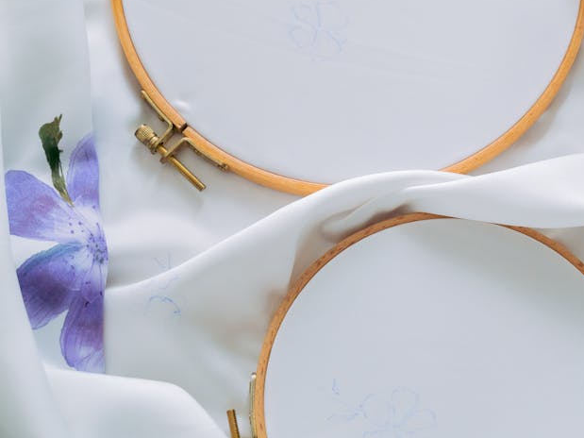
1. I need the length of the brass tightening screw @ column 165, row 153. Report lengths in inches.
1.6 inches
